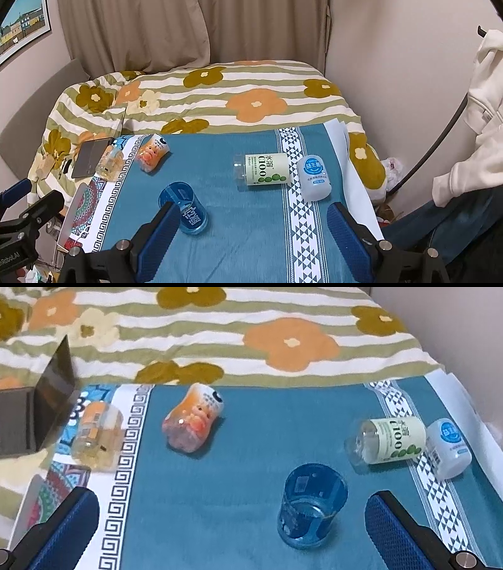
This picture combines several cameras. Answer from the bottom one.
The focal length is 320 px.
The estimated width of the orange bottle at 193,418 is 5.6 centimeters.
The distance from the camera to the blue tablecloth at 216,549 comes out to 32.9 centimeters.
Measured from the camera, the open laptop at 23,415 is 72.2 centimeters away.
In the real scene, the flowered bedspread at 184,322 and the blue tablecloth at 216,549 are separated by 82.2 centimeters, point to point.
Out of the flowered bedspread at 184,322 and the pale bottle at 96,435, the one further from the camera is the flowered bedspread.
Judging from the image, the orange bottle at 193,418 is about 9.8 centimeters long.
